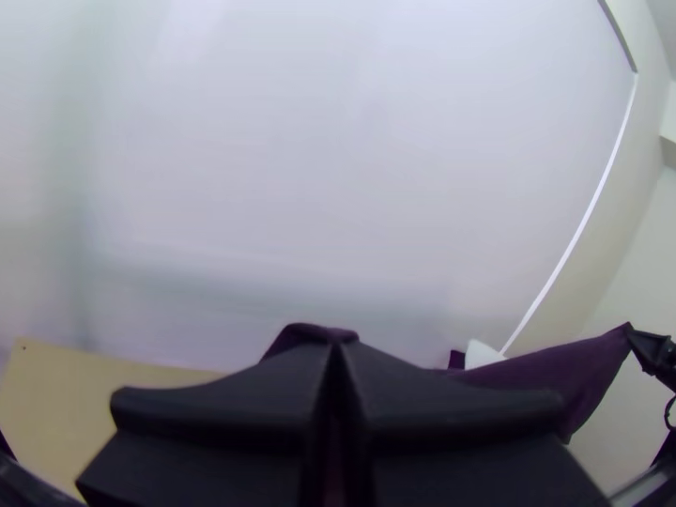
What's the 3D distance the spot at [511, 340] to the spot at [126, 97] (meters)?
about 1.352 m
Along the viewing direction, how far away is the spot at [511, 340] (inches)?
about 43.4 in
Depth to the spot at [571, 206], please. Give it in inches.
about 33.2 in
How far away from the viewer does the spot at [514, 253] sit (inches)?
about 33.0 in
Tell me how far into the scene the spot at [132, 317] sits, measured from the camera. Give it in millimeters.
about 535 mm
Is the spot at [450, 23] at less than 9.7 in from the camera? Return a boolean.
false
